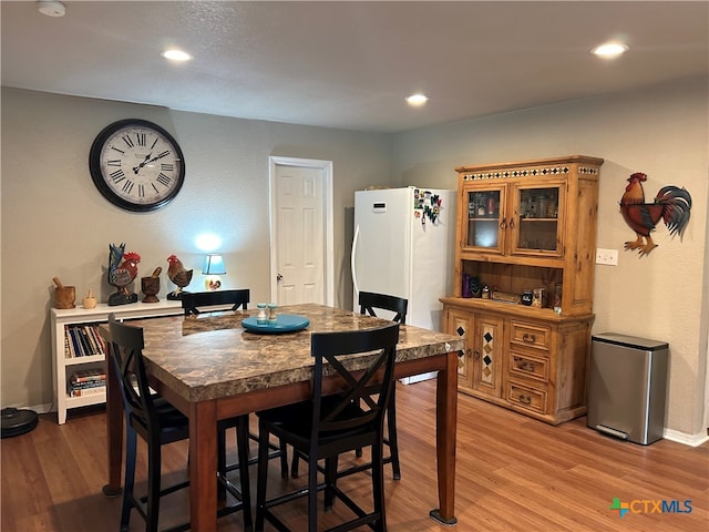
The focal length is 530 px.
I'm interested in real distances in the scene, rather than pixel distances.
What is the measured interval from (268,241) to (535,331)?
257cm

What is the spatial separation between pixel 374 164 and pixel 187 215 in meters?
2.15

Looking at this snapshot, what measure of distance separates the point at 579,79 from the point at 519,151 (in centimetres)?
114

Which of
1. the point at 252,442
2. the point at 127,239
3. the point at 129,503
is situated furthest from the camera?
the point at 127,239

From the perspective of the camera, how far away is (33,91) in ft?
12.7

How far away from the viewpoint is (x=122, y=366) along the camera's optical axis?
229 centimetres

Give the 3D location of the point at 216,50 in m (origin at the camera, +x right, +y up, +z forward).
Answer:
(-0.75, 1.17, 2.88)

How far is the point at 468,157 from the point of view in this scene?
5.05 m

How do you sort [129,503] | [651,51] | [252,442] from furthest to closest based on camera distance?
1. [252,442]
2. [651,51]
3. [129,503]

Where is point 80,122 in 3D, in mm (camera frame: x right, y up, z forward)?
(-2115, 1106, 4086)

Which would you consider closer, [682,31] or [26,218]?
[682,31]

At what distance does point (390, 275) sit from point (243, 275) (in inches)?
54.7

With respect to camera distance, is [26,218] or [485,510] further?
[26,218]

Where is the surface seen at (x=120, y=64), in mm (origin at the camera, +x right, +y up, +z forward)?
(-1409, 1209, 3186)

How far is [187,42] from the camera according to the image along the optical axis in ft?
9.02

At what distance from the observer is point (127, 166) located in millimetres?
4316

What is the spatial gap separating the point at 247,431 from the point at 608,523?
186 centimetres

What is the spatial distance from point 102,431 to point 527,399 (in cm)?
314

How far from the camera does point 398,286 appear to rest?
4859 millimetres

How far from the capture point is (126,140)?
429cm

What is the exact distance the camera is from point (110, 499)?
283cm

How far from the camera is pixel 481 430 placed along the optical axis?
383 cm

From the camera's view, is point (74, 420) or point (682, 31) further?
point (74, 420)
